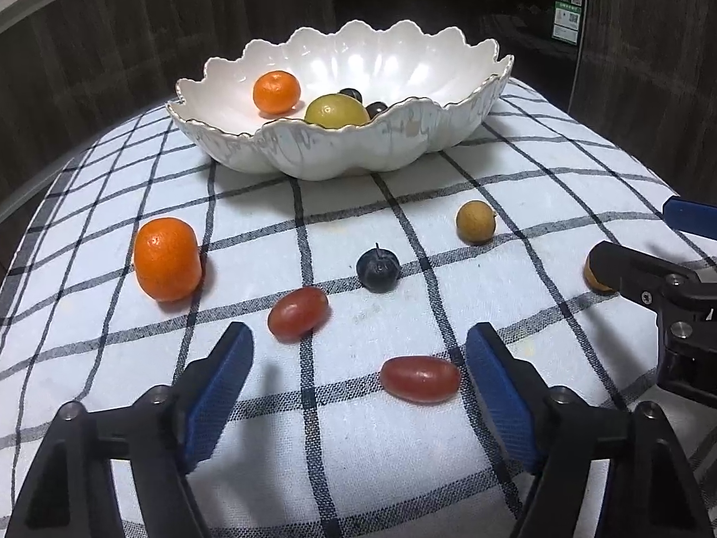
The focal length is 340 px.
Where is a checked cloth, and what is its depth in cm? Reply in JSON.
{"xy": [340, 469], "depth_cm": 10.3}
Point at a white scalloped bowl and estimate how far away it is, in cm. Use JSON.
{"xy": [418, 136], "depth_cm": 17.7}
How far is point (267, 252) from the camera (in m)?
0.189
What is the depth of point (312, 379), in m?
0.132
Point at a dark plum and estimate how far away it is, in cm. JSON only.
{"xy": [378, 270], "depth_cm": 15.9}
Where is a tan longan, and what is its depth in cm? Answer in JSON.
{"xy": [475, 222], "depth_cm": 17.2}
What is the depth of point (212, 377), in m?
0.079
